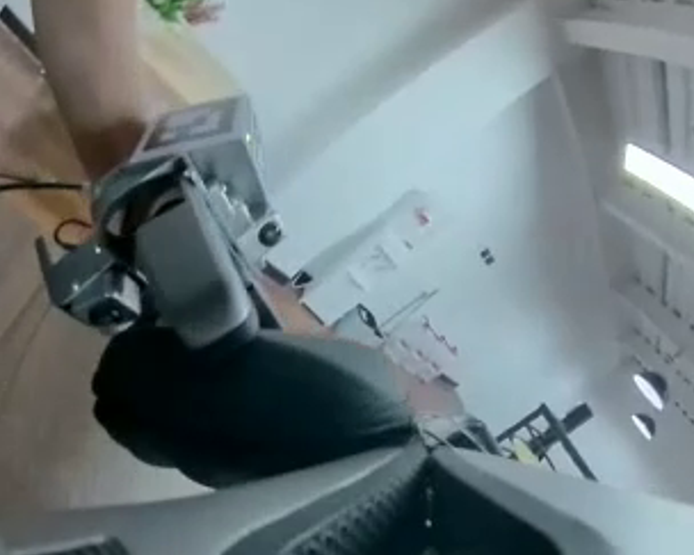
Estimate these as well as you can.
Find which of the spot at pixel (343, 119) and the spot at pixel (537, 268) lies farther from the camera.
As for the spot at pixel (343, 119) and the spot at pixel (537, 268), the farther away is the spot at pixel (537, 268).
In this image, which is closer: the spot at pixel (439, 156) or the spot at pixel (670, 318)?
Weighing the spot at pixel (439, 156) against the spot at pixel (670, 318) for camera distance, the nearer is the spot at pixel (439, 156).
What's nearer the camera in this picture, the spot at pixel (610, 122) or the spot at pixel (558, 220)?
Comparing the spot at pixel (610, 122) with the spot at pixel (558, 220), the nearer to the camera is the spot at pixel (610, 122).
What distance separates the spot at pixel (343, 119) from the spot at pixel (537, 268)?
Measured in 3D, the distance from the spot at pixel (343, 119) to the spot at pixel (537, 268) is 2.49 m.
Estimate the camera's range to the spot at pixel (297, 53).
The spot at pixel (297, 53) appears at a camera distance of 1.89 m.
